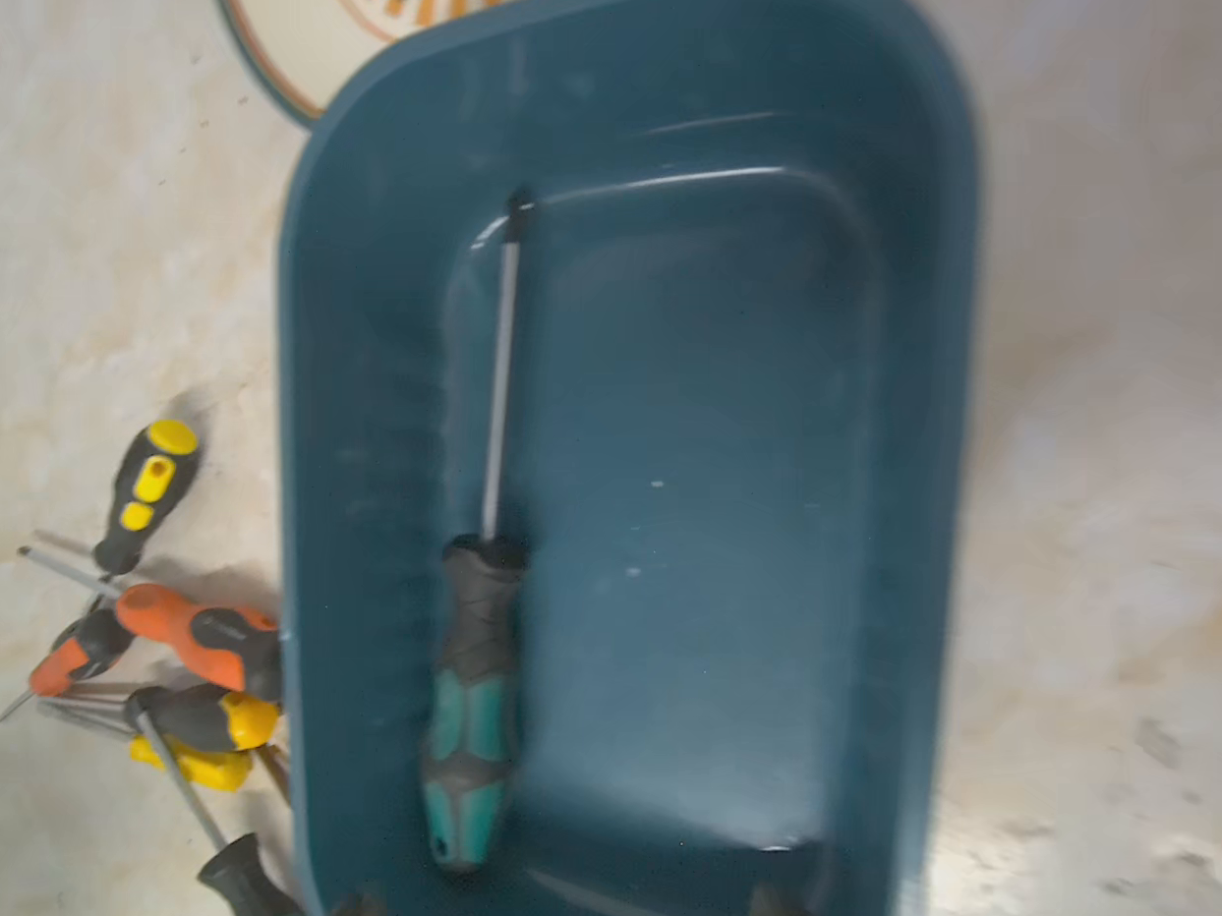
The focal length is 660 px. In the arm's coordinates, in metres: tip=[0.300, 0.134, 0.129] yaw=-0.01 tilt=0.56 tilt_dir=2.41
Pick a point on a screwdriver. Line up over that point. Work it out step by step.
Screwdriver: at (472, 709)
Going straight down, the gripper lands at: (739, 670)
Offset right in the image ≈ -0.077 m
Offset up in the image ≈ -0.014 m
Image right, in the arm's axes = (cos(yaw), sin(yaw)) = (cos(-0.01), sin(-0.01)) = (1.000, -0.010)
Image up, in the arm's axes = (-sin(yaw), cos(yaw)) = (0.010, 1.000)
Move = offset right · image right + offset up · image up = -0.077 · (1.000, -0.010) + (-0.014) · (0.010, 1.000) = (-0.077, -0.013) m
New position = tip + move = (0.300, 0.134) + (-0.077, -0.013) = (0.223, 0.121) m
Length of the move = √((-0.077)² + (-0.013)²) = 0.078 m
Lined up before the move (within 0.02 m)? 0.078 ≥ 0.02, so no
